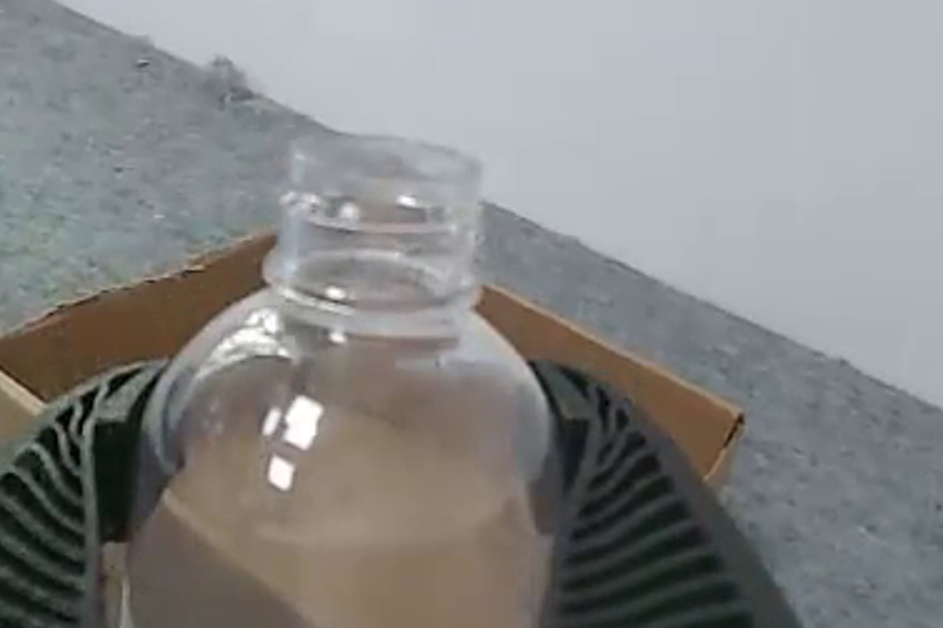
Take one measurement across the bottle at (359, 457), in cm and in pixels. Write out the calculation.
True size ≈ 4.2 cm
Edge pixels: (141, 433), (556, 479)
Apparent size = sqrt((556 - 141)^2 + (479 - 433)^2) = 418 px
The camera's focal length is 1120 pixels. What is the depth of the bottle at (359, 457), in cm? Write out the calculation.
Depth = focal length * true size / apparent size = 1120 * 4.2 / 418 = 11.3 cm
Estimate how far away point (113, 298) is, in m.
0.322
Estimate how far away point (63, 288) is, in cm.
41.6
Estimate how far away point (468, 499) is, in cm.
10.5
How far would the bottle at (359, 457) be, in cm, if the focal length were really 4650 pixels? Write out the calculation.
Depth = focal length * true size / apparent size = 4650 * 4.2 / 418 = 46.7 cm
